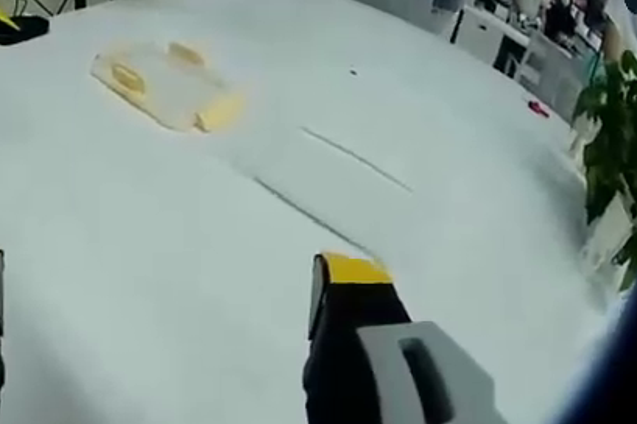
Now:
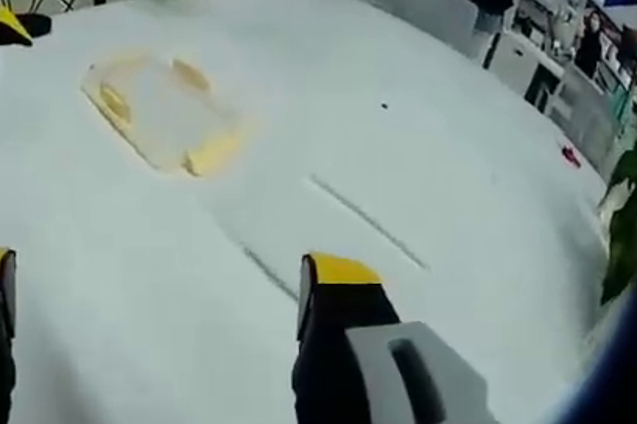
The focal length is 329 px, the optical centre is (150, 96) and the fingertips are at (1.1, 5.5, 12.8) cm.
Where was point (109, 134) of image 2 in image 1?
[122, 107]
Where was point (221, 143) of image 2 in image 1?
[222, 106]
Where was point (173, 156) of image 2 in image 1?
[185, 118]
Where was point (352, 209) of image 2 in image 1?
[345, 152]
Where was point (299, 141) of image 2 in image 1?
[289, 102]
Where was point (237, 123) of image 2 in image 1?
[232, 91]
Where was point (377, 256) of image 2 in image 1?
[371, 186]
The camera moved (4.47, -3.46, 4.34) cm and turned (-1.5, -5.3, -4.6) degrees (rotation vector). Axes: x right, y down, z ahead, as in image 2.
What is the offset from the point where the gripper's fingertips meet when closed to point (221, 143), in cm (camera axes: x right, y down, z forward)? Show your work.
Match in image 1: (222, 106)
Lens distortion: small
Without the rotation = (222, 106) rotated by (1.5, 5.3, 4.6) degrees = (254, 105)
Parallax in y = 105 - 143 = -38 px
Pixels from centre = 105 - 96 = 9 px
Depth = (focal length * move down - pixels from centre * move ahead) / parallax = (329 * (-3.46) - 9 * 4.34) / (-38) = (-1138.34 - 39.06) / (-38) = -1177.4 / (-38) = 31.0 cm
Right of the camera = (x - centre x) * depth / focal length = (221 - 150) * 31.0 / 329 = 6.7 cm
Down from the camera = (y - centre y) * depth / focal length = (143 - 96) * 31.0 / 329 = 4.4 cm
From the fingertips = (right, down, depth) - fingertips = (6.7, 4.4, 31.0) - (1.1, 5.5, 12.8) = (5.6, -1.1, 18.2) cm
Would closing now pinch that exact spot? no
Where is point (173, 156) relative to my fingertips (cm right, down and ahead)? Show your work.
Match in image 1: (185, 118)
Lens distortion: small
Without the rotation = (185, 118) rotated by (1.5, 5.3, 4.6) degrees = (214, 114)
Parallax in y = 114 - 156 = -42 px
Pixels from centre = 114 - 96 = 18 px
Depth = (focal length * move down - pixels from centre * move ahead) / parallax = (329 * (-3.46) - 18 * 4.34) / (-42) = (-1138.34 - 78.12) / (-42) = -1216.46 / (-42) = 29.0 cm
Right of the camera = (x - centre x) * depth / focal length = (173 - 150) * 29.0 / 329 = 2.0 cm
Down from the camera = (y - centre y) * depth / focal length = (156 - 96) * 29.0 / 329 = 5.3 cm
From the fingertips = (right, down, depth) - fingertips = (2.0, 5.3, 29.0) - (1.1, 5.5, 12.8) = (0.9, -0.2, 16.2) cm
Would closing now pinch that exact spot? no
